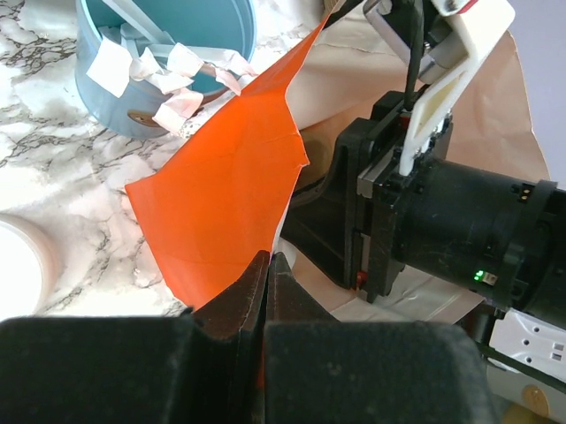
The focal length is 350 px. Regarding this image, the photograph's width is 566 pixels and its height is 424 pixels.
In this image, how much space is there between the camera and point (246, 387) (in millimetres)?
63

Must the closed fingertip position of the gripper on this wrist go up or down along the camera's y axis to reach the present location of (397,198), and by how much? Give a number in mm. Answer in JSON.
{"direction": "up", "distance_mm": 26}

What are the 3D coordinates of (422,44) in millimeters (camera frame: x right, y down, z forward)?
(47, -59, 118)

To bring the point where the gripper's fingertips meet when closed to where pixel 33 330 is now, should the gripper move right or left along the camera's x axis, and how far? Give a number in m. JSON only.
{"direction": "left", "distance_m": 0.018}

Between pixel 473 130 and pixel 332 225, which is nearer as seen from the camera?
pixel 332 225

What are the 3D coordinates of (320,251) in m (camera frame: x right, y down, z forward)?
(0.022, 0.022, 0.218)

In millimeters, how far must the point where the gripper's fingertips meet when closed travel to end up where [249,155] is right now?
48

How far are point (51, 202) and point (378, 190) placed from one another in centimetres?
29.5

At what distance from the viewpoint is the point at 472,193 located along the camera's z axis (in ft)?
0.47

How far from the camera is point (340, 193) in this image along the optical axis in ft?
0.57

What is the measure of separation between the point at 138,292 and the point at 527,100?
14.00 inches

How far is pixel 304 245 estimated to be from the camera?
22.6 centimetres

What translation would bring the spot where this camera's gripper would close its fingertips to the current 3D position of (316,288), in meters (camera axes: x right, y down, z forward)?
(0.027, 0.030, 0.083)

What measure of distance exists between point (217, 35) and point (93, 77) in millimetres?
153

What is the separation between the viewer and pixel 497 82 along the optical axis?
0.712ft

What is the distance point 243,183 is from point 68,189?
23.0 cm

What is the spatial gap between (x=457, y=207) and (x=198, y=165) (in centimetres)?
12.9

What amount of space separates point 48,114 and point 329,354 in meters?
0.36

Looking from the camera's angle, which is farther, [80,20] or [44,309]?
[44,309]

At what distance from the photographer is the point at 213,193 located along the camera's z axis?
0.18 meters

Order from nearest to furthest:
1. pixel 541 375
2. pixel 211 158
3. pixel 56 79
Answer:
pixel 211 158 < pixel 56 79 < pixel 541 375

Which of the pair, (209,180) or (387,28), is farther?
(209,180)

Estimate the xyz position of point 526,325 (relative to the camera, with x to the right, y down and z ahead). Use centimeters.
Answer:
(27.4, 12.4, 38.9)

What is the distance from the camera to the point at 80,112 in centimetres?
31.3

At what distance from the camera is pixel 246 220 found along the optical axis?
0.16 meters

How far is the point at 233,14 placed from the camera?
0.805 feet

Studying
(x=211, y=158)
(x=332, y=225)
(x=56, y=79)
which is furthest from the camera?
(x=56, y=79)
